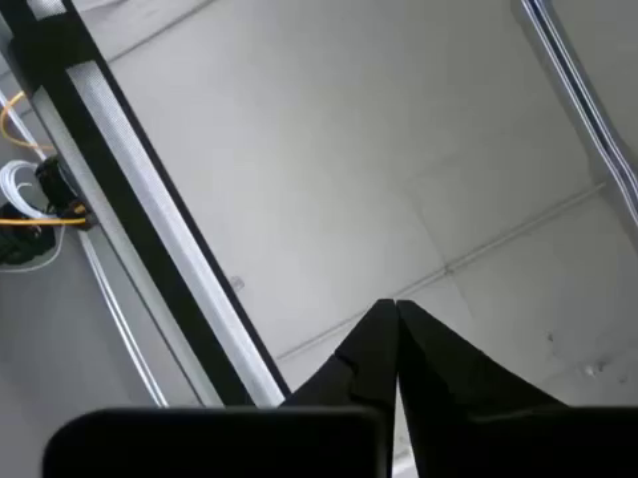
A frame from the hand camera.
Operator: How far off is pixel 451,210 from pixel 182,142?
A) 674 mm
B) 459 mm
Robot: B) 459 mm
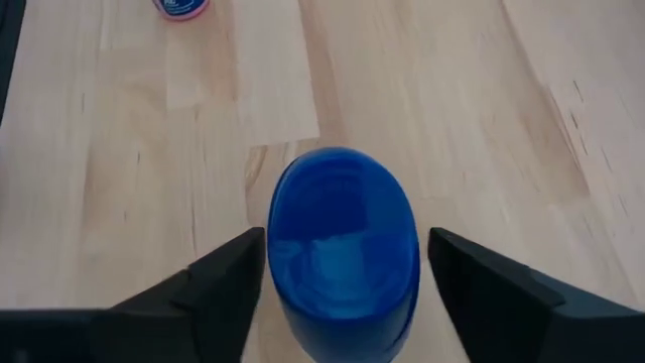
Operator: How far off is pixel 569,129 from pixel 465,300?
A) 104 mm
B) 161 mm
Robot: B) 161 mm
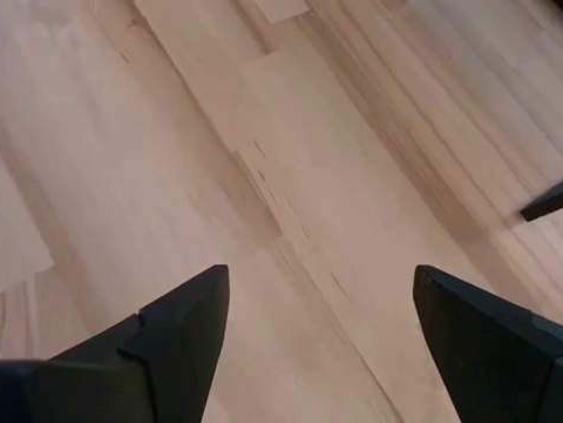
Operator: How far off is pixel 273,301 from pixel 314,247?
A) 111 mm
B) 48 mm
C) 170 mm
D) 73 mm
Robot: B) 48 mm
